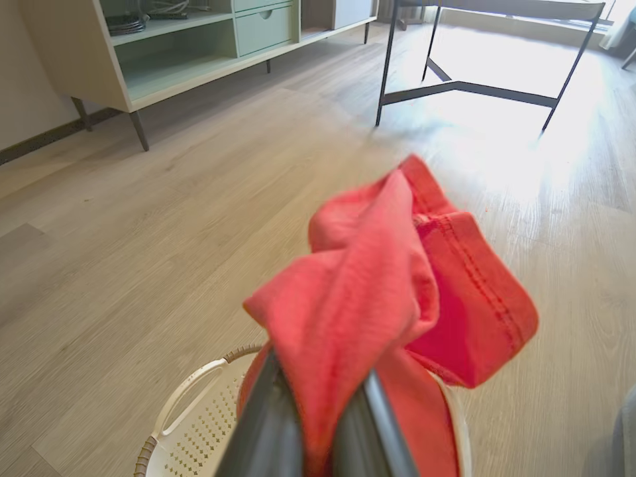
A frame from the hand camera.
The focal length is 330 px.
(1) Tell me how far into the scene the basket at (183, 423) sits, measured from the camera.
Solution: ~0.404 m
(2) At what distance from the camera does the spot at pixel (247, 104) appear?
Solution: ~1.479 m
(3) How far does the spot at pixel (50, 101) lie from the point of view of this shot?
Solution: ~1.121 m
